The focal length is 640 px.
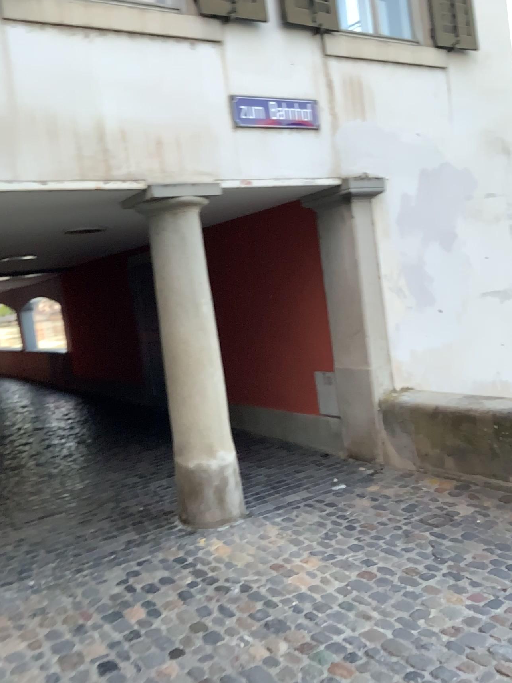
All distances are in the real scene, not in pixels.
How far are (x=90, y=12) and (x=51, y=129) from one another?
77 cm

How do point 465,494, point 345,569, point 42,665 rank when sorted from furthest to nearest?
1. point 465,494
2. point 345,569
3. point 42,665

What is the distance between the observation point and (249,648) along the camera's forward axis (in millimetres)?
2787

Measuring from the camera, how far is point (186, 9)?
4.15 m

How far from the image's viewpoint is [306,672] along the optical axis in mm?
2589

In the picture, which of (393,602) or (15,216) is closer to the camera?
(393,602)

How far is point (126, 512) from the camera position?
4.59 m

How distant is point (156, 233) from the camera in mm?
4167

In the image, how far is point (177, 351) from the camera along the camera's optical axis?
4.14 m

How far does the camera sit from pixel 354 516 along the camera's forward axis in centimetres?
412

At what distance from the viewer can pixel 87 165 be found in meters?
3.75

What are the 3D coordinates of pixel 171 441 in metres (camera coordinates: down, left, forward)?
(0.66, 0.56, 4.28)

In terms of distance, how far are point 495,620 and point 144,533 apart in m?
2.24

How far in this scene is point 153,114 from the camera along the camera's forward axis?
399cm

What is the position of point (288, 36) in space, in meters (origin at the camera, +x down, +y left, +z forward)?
(-2.22, -0.23, 4.62)

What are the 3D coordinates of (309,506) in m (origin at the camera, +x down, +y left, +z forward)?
(1.11, -0.36, 4.36)

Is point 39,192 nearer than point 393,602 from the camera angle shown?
No

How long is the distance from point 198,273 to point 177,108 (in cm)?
106

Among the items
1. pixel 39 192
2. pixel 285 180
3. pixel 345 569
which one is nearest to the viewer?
pixel 345 569

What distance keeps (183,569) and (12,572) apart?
1.09 metres

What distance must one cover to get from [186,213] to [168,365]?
99cm

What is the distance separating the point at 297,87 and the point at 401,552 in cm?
327

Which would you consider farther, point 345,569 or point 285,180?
point 285,180
